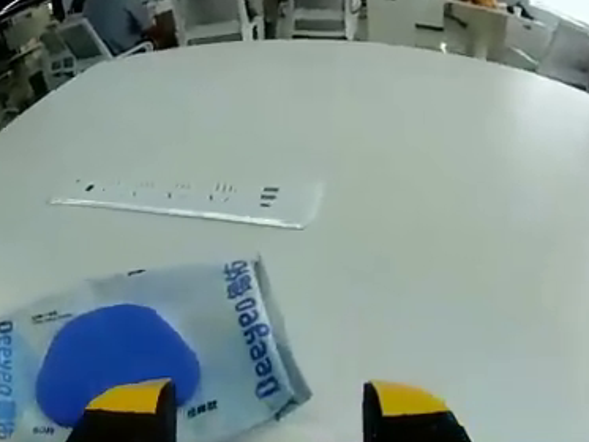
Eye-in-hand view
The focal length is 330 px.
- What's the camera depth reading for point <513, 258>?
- 23.1 centimetres.
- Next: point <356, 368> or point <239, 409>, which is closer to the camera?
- Point <239, 409>.
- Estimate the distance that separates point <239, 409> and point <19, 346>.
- 16.6 centimetres.
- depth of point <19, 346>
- 16.4 centimetres.
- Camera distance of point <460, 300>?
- 20.8 centimetres.
